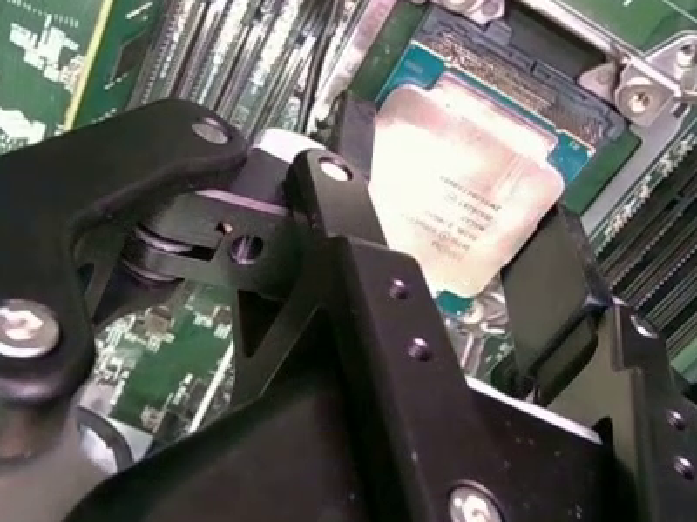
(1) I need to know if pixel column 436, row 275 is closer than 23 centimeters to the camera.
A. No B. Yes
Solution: B
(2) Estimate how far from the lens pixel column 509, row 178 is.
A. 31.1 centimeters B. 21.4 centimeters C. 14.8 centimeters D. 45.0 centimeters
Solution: C
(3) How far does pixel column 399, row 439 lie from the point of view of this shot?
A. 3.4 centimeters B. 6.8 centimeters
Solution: B
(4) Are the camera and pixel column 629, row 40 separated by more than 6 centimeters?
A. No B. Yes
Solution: B
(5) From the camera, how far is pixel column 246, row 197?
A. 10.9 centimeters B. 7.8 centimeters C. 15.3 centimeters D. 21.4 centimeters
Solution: A
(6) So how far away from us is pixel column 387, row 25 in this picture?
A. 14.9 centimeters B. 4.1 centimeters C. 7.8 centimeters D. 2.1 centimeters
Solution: A
